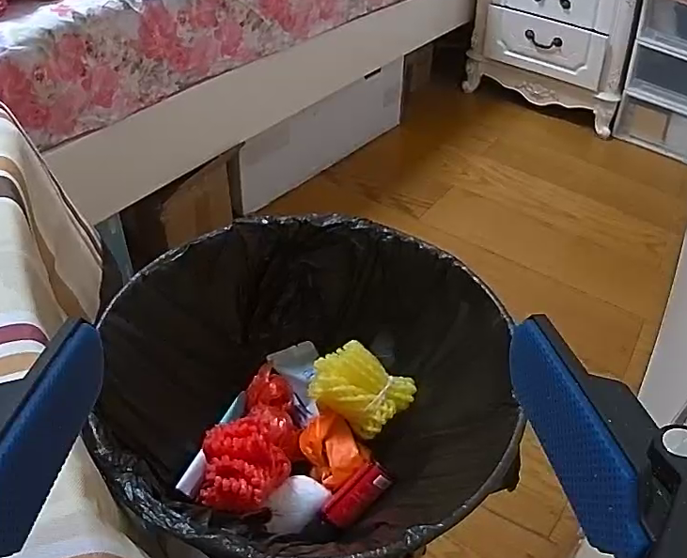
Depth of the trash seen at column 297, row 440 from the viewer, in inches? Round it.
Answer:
16 inches.
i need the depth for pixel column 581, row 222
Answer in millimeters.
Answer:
1352 millimeters.
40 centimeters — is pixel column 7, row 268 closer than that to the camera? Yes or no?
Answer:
Yes.
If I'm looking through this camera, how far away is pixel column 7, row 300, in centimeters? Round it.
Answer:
27 centimeters.
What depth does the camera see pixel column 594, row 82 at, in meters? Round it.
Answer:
1.58 meters.
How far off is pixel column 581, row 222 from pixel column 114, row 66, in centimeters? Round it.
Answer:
111 centimeters.
